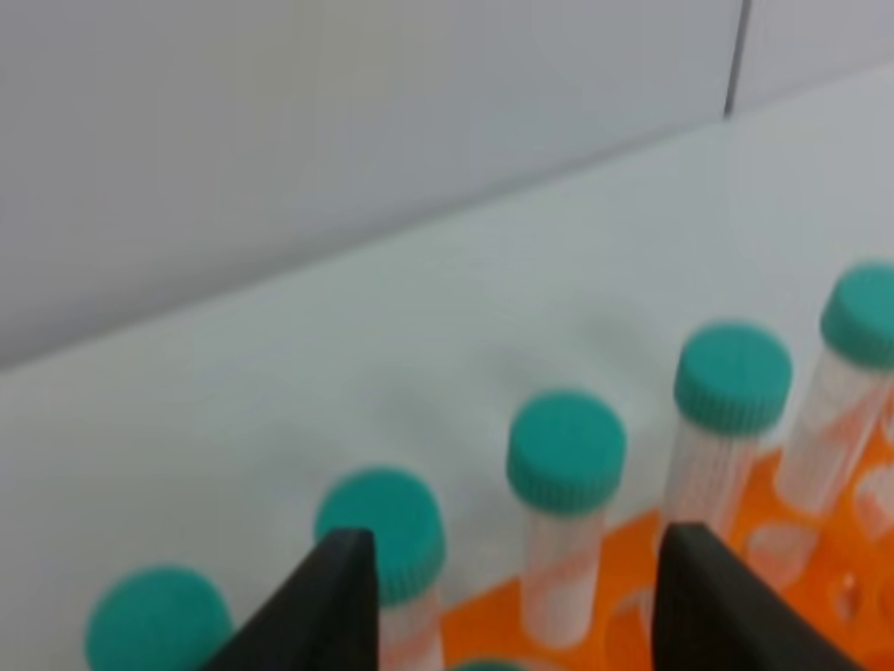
To line up on the teal cap located at column 159, row 624, the camera view shows the gripper should go down.
The teal cap located at column 159, row 624 sits 14.2 cm from the camera.
Only counting the approach direction, the test tube located at column 567, row 440 is forward of the fingertip plane by 3.8 cm.
To be in line with the test tube located at column 567, row 440, the fingertips should slide 1.0 cm to the right.
